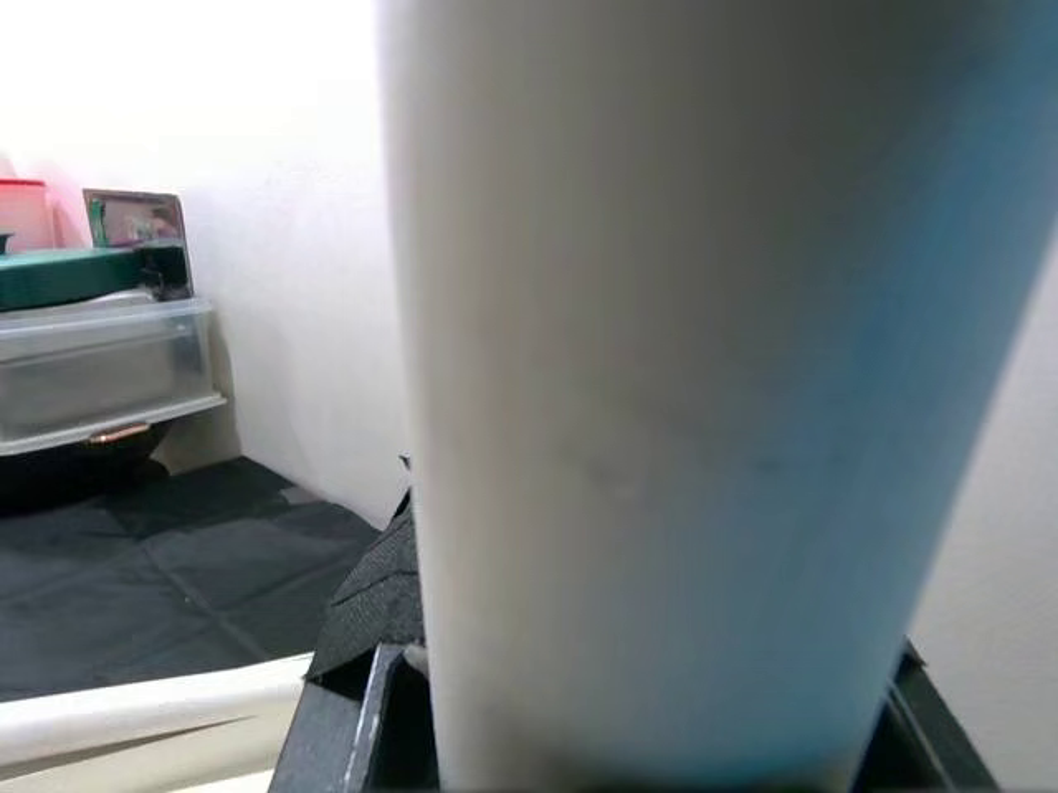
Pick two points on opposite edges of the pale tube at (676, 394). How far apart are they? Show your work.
Real span ≈ 4.3 cm
Endpoints: (410, 394), (989, 394)
Span in pixels = 989 - 410 = 579 px
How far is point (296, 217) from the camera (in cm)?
79.8
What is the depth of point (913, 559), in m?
0.054
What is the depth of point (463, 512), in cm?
5.3
